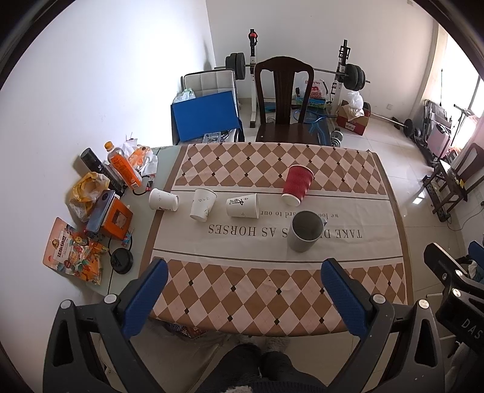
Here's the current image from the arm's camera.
(1) Cropping steadily from the right border, which object starts losing pixels first: the ribbed red cup seen at [299, 178] or the white paper cup seen at [204, 198]?
Solution: the ribbed red cup
(2) Which way, left or right in the camera's view, would the ribbed red cup seen at [299, 178] move if kicked on the side turned toward the white paper cup seen at [204, 198]?
Solution: right
